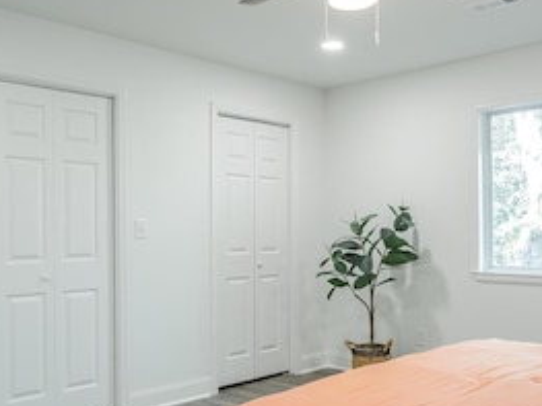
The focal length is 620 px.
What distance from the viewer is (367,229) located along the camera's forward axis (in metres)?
5.09

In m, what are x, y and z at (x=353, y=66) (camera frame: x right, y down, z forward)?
(0.66, -1.05, 4.84)

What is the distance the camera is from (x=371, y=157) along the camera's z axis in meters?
5.12

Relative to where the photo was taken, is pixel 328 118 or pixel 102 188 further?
pixel 328 118

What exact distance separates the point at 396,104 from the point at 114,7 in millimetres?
2275

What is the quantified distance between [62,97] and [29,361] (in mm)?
1633

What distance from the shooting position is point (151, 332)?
4.32 meters

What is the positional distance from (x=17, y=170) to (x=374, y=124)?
2694mm

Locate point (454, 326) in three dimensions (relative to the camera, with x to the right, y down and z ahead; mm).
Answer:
(1391, 932, 4453)

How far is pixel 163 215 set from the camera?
176 inches

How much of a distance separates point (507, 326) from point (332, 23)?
7.74ft

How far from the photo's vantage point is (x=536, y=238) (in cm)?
415

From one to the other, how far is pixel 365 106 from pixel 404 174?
727 millimetres

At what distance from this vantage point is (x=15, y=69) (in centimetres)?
387

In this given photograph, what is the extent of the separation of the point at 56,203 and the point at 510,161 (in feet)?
10.1

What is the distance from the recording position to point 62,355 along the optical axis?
3.99 meters

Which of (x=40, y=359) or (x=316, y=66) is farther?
(x=316, y=66)

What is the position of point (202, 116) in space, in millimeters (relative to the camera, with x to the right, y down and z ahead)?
(-474, -629, 4735)

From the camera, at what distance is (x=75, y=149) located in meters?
4.13

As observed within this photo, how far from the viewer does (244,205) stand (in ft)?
16.4

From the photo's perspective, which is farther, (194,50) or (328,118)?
(328,118)
